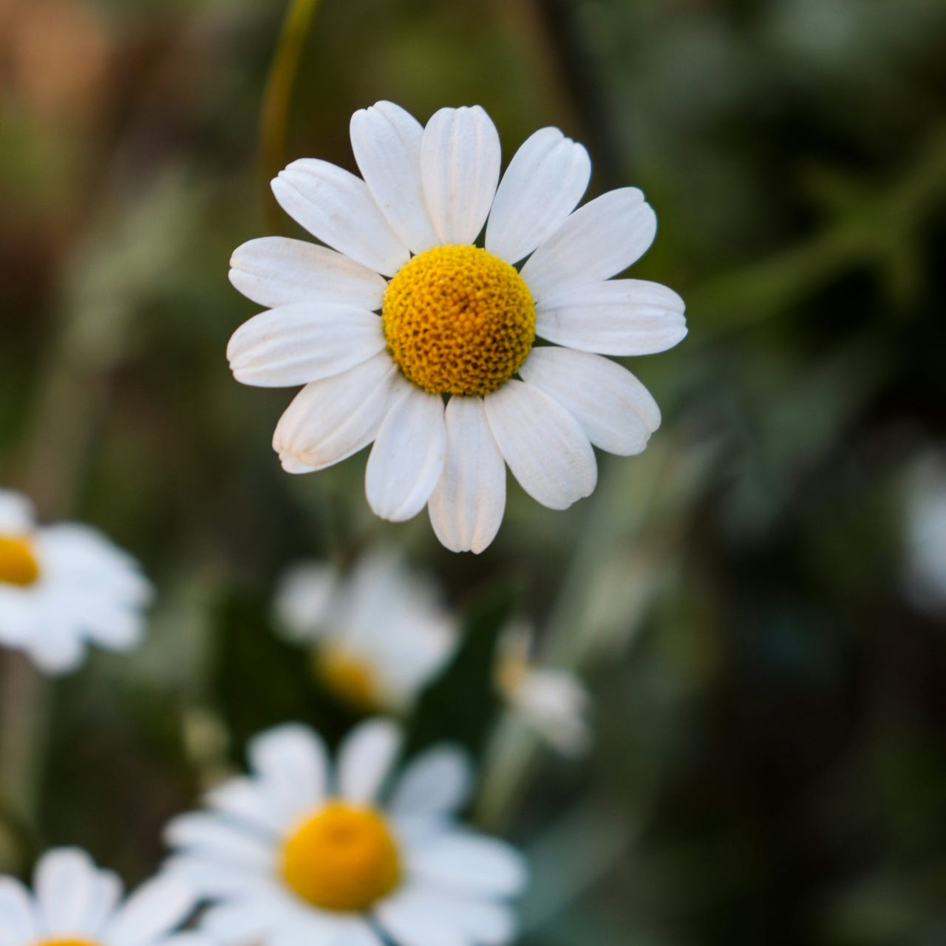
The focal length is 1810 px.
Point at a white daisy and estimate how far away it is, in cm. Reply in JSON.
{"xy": [454, 318], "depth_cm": 10.4}
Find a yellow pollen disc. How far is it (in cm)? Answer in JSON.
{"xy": [459, 321], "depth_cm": 10.4}
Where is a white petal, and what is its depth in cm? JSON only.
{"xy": [301, 274], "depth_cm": 10.6}
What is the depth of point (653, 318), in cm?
10.5
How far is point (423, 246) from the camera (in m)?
0.108
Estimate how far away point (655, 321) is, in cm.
10.5
